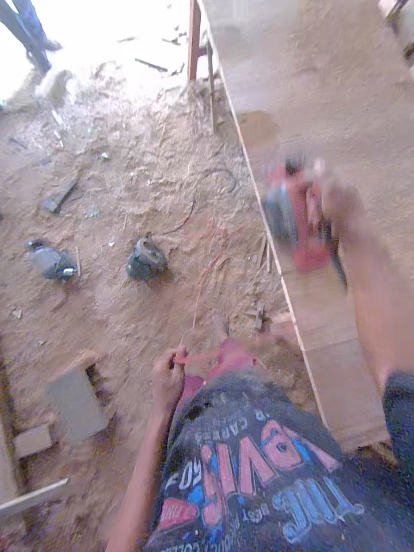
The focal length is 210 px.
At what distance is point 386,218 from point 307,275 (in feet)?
0.859

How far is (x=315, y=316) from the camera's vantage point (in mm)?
490

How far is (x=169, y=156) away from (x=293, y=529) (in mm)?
1630

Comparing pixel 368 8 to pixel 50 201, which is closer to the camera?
pixel 368 8

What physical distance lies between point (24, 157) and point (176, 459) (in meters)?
1.896

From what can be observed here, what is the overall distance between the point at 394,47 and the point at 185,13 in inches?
60.91

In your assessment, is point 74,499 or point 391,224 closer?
point 391,224

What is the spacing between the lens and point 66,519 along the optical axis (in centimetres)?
104.6

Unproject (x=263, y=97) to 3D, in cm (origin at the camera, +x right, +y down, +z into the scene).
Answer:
(15.2, -47.8, 56.7)

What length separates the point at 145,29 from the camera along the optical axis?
4.779ft

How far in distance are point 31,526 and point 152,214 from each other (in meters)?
1.710

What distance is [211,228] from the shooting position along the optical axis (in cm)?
135.9

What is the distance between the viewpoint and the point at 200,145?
1.431 m

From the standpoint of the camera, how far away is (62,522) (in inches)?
40.84

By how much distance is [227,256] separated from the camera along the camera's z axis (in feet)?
4.440

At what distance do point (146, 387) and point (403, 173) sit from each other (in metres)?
1.424

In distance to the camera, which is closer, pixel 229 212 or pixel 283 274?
pixel 283 274

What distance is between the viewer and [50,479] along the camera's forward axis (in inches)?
43.04

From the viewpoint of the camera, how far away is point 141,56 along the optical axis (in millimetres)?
1450

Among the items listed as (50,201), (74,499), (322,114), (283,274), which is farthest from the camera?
(50,201)

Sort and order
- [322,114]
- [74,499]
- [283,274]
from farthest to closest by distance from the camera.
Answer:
[74,499]
[322,114]
[283,274]

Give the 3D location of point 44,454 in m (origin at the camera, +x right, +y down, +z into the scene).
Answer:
(-0.865, 0.948, 1.123)

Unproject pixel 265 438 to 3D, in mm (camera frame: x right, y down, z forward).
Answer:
(77, 214, 279)
